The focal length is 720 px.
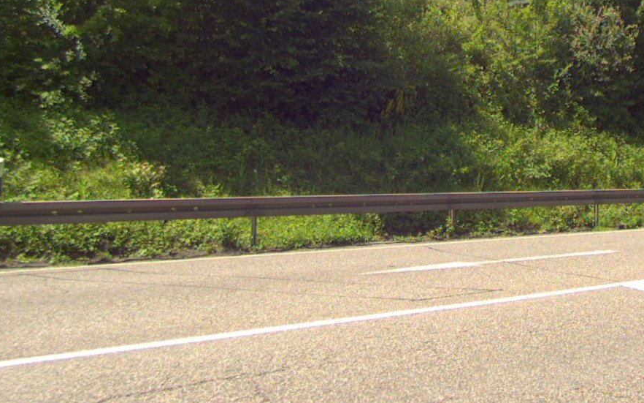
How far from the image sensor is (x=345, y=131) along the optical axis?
15567 mm

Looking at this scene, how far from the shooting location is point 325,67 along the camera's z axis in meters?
15.6

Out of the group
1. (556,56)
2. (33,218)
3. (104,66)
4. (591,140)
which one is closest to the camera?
(33,218)

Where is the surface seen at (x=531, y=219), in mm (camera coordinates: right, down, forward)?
(4627, 385, 15637)

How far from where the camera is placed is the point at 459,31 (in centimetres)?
2056

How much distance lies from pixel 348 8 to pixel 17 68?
6.76 metres

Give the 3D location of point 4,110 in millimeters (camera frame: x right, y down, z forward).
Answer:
(-5610, -1563, 13117)

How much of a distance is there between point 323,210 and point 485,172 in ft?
15.9

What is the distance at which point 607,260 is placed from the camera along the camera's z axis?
9.60 metres

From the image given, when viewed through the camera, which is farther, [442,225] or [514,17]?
[514,17]

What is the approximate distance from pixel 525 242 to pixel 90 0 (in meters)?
9.53

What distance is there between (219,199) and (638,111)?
15481mm

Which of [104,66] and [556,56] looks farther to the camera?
[556,56]

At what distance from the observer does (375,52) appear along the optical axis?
661 inches

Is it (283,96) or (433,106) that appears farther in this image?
(433,106)

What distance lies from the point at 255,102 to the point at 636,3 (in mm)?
11768

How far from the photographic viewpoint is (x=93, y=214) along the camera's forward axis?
34.4ft

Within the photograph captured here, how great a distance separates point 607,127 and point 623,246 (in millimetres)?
11062

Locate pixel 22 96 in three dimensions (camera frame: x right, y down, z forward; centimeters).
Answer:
(-565, -192, 1395)

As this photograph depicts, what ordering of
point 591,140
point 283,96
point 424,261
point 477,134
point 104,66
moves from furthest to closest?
point 591,140, point 477,134, point 283,96, point 104,66, point 424,261

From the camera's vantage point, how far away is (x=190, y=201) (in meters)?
11.2

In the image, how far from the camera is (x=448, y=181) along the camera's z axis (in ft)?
50.5

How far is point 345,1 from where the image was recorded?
50.4 ft
